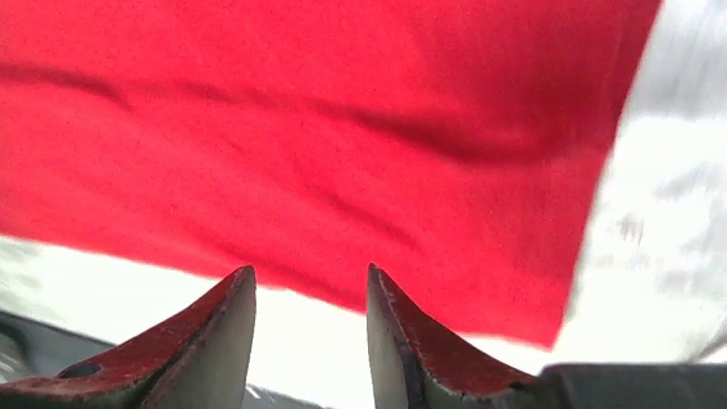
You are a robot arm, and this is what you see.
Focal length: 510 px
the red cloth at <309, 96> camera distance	21 centimetres
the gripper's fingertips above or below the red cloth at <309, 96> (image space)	below
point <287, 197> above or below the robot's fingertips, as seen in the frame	above
